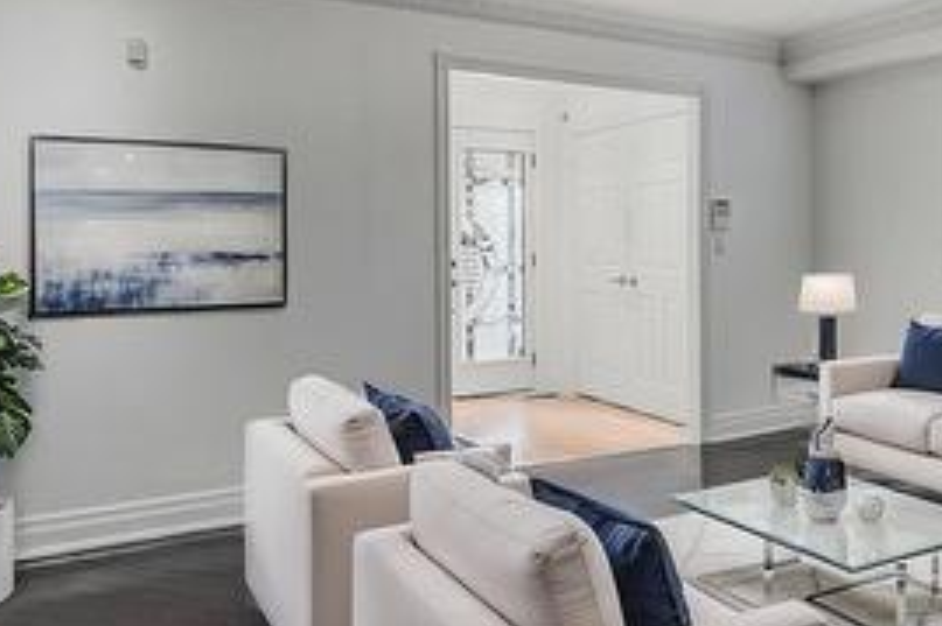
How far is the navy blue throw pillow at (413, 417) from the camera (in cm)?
300.4
